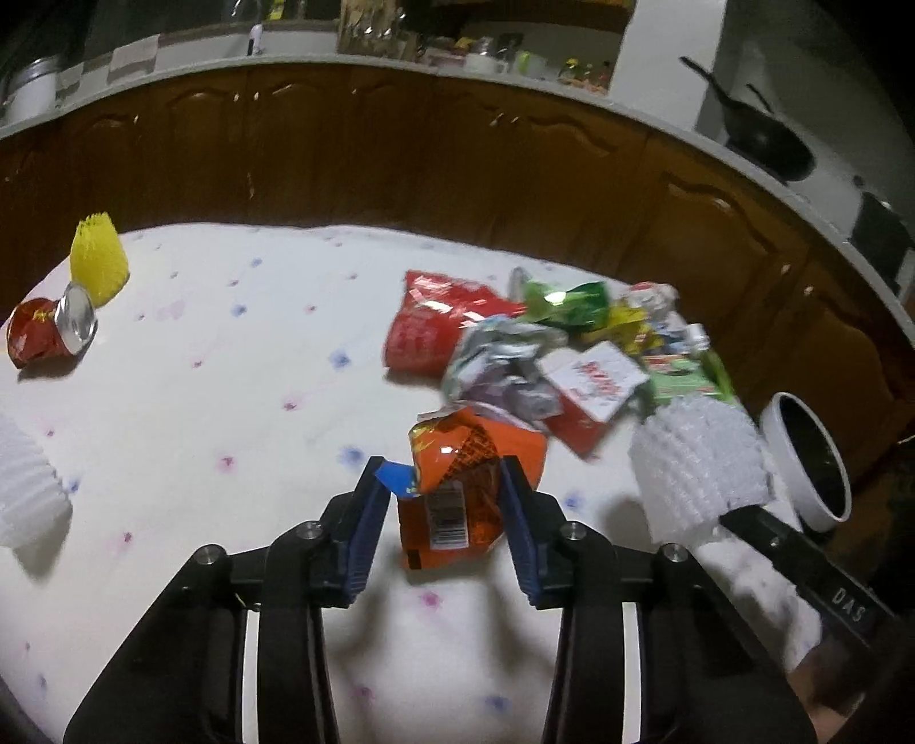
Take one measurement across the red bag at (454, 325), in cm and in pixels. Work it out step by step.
Real size ≈ 6.5 cm
Edge pixels: (438, 379), (468, 280)
Size in the image = √((468 − 438)² + (379 − 280)²) = 103 px
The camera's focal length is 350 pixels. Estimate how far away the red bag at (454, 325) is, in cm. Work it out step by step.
Distance = focal length × real size / size in the image = 350 × 6.5 / 103 = 22.1 cm
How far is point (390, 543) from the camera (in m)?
0.150
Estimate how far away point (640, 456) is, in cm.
14.3
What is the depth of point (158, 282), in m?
0.244
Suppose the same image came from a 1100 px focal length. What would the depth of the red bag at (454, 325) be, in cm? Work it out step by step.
Distance = focal length × real size / size in the image = 1100 × 6.5 / 103 = 69.4 cm
